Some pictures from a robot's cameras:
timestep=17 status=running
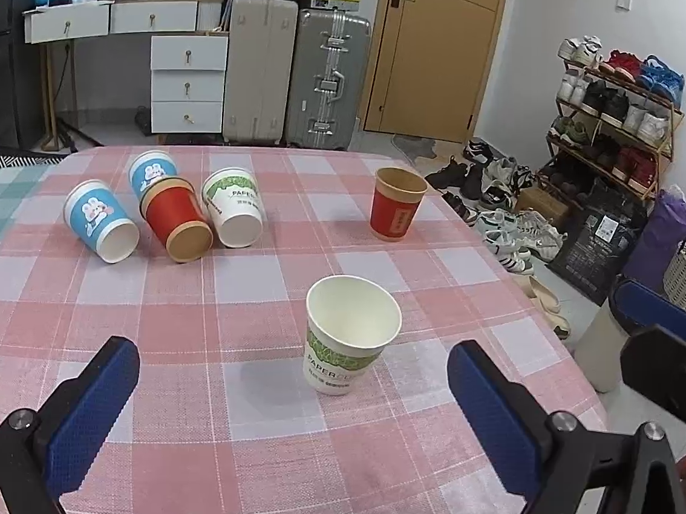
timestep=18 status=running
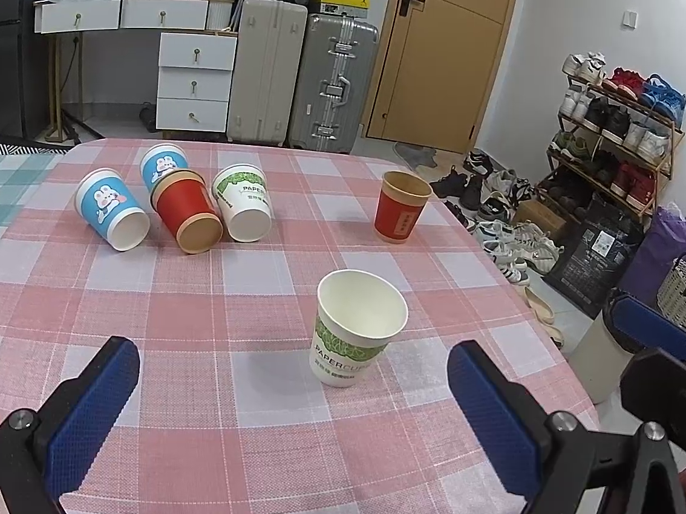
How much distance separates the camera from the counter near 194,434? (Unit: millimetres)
around 248 mm
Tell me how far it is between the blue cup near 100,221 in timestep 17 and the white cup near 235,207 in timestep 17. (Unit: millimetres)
around 157 mm
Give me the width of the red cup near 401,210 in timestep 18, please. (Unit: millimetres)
around 64 mm
